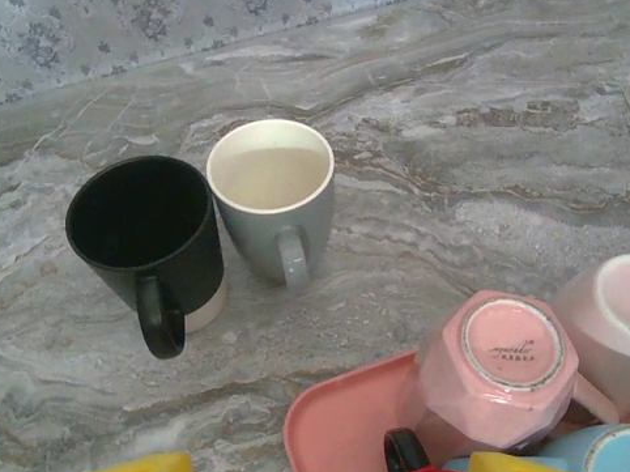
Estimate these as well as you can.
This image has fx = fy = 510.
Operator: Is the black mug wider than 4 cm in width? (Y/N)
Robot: Y.
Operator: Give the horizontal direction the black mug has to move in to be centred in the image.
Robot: right
